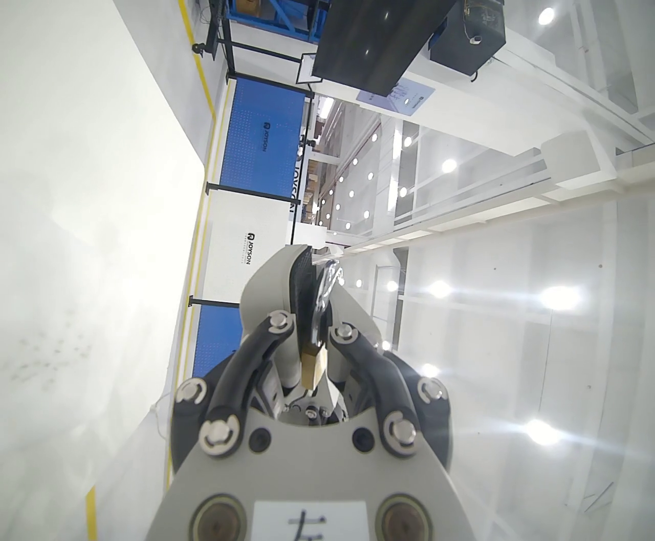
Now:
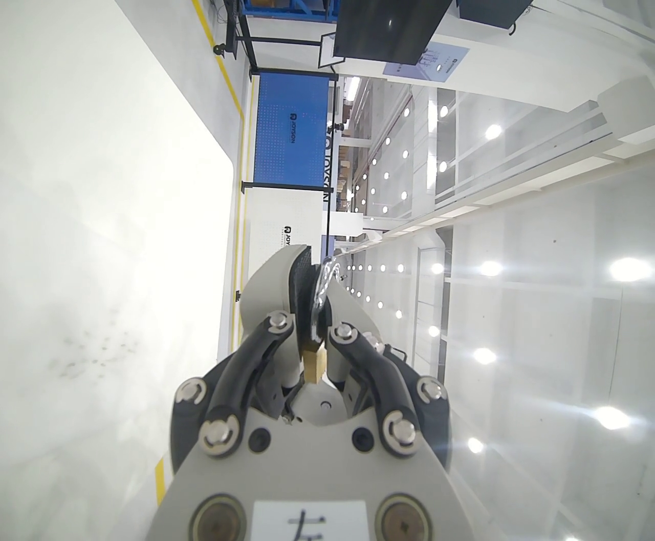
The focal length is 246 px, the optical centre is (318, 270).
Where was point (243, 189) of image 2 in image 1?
[208, 191]
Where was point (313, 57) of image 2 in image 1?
[292, 72]
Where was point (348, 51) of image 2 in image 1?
[325, 72]
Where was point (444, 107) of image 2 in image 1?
[408, 138]
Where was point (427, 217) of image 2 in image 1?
[386, 237]
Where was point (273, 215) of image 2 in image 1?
[236, 220]
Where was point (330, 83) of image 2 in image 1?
[306, 99]
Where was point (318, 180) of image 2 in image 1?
[286, 190]
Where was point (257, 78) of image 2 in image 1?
[233, 82]
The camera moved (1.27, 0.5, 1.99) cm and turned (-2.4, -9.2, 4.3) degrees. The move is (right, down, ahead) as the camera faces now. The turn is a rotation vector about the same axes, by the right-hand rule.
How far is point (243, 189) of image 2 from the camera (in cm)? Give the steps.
Same point in image 1: (208, 191)
Lens distortion: small
Without the rotation = (208, 191) rotated by (2.4, 9.2, -4.3) degrees = (246, 191)
Parallax in x = 246 − 243 = 3 px, too small to triangulate
Estimated depth ≈ 324.9 cm
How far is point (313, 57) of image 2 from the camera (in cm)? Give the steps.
Same point in image 1: (292, 72)
Lens distortion: too large to triangulate
Estimated depth ≈ 288.6 cm
